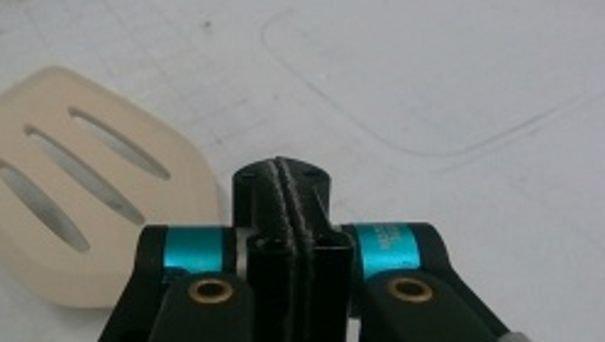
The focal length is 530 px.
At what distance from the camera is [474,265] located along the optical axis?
185 mm

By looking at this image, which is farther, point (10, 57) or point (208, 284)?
point (10, 57)

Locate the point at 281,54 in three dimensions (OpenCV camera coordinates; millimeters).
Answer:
(-12, -61, 282)

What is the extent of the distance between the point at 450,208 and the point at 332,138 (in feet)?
0.19

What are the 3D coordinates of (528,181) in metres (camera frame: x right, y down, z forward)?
(0.083, 0.004, 0.213)

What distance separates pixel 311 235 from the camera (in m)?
0.08

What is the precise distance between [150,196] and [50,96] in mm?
57

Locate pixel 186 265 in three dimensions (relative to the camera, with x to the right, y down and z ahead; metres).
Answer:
(-0.017, 0.014, 0.078)

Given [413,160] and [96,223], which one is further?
[413,160]

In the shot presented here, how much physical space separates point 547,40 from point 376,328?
26.0 cm

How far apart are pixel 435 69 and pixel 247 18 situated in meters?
0.11

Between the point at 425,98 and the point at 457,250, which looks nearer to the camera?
the point at 457,250

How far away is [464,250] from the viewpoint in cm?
18.9

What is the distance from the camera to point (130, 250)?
16.5 cm

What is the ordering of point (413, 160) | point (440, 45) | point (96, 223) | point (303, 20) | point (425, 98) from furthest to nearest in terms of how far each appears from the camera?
point (303, 20), point (440, 45), point (425, 98), point (413, 160), point (96, 223)

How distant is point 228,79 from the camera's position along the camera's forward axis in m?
0.27

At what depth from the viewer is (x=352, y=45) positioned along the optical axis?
287 millimetres

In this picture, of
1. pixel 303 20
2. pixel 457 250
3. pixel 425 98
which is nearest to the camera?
pixel 457 250

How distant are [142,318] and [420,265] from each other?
40mm

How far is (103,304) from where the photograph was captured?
0.16 m

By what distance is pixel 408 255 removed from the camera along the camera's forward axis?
0.08 meters

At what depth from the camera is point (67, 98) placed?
0.618 ft

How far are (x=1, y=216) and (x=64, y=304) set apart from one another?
0.04 m
